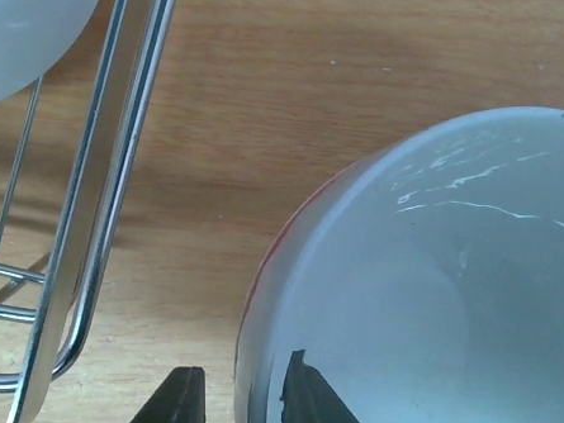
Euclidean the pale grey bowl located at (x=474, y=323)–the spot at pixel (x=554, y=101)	0.098 m.
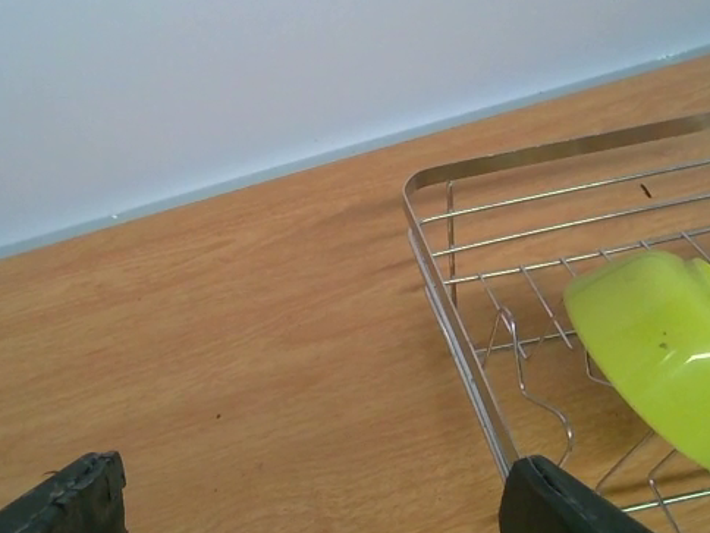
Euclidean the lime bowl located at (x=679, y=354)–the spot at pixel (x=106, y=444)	0.330 m.
